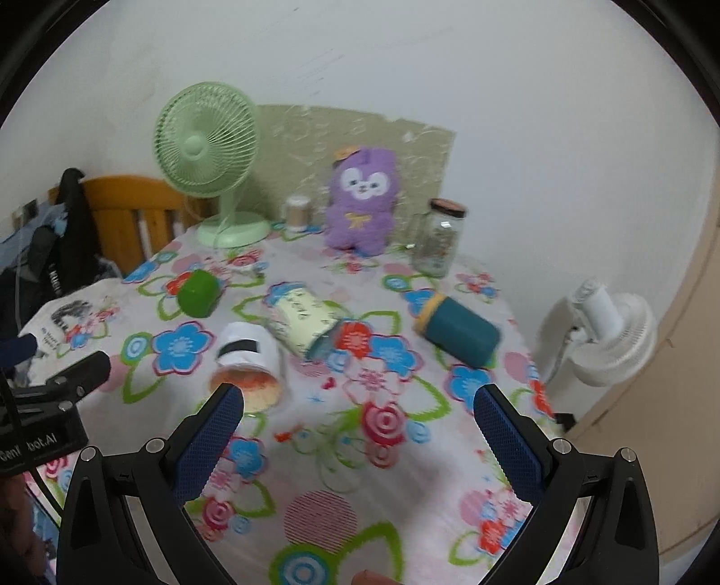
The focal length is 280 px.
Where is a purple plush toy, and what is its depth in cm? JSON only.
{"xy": [363, 186], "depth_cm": 49.9}
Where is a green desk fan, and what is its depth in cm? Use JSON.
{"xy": [206, 128], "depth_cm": 32.9}
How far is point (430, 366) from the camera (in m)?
0.337
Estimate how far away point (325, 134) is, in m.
0.514
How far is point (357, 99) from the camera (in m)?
0.461
